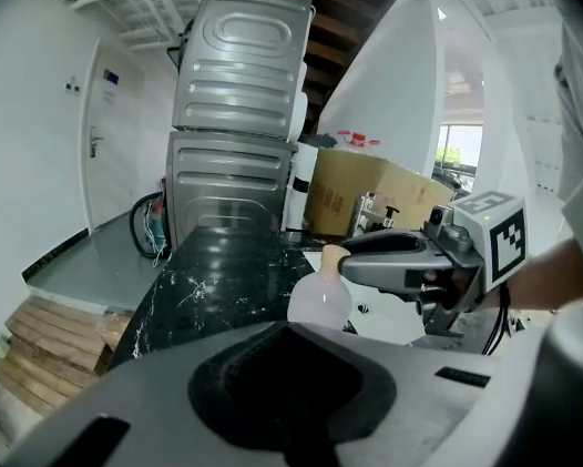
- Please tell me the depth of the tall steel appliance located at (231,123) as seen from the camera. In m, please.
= 0.557
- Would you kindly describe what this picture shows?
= A hand-held gripper with a black-and-white marker cube holds a pale, rounded flask with a tan stopper beside a glossy black countertop, with stacked grey metal appliances and a cardboard box behind it.
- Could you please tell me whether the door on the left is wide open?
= No, the door on the left is closed.
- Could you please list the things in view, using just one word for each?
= Gripper, flask, countertop, box, door, arm, window, appliances, hose, wall
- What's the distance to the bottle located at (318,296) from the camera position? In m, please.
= 0.164
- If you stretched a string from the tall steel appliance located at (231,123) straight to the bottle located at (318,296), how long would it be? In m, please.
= 0.675
